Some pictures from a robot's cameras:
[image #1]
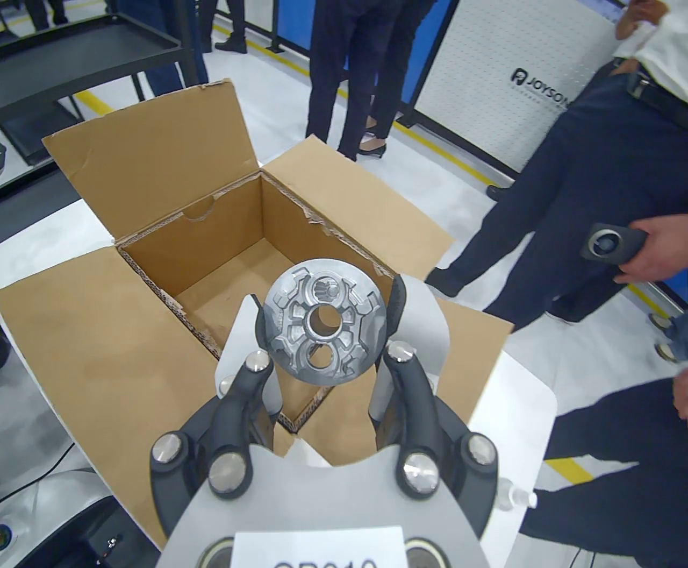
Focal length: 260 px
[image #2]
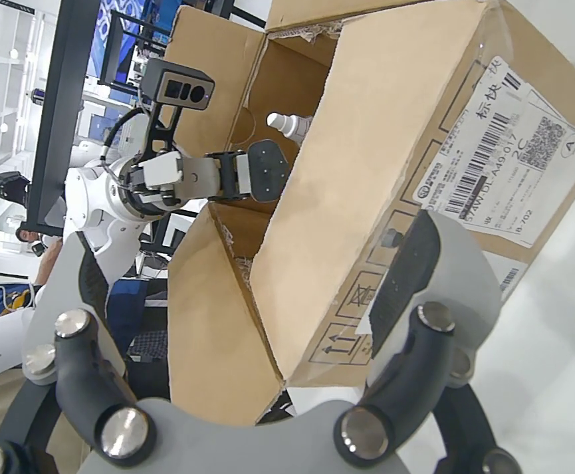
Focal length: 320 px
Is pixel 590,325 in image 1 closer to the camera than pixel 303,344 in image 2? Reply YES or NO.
NO
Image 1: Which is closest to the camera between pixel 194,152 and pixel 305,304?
pixel 305,304
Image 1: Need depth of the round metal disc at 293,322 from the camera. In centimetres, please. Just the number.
11.8
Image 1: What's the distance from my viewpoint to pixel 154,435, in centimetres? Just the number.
19.3
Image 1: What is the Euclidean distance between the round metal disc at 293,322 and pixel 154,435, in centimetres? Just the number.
17.5
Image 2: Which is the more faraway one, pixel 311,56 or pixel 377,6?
pixel 311,56
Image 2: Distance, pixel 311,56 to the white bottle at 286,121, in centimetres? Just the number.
11.1
